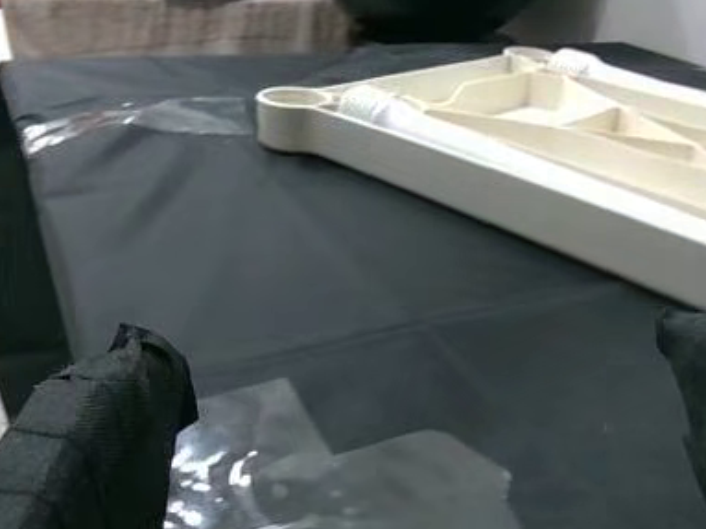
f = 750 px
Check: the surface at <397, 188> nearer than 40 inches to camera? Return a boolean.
true

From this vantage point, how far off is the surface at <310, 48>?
1343 millimetres

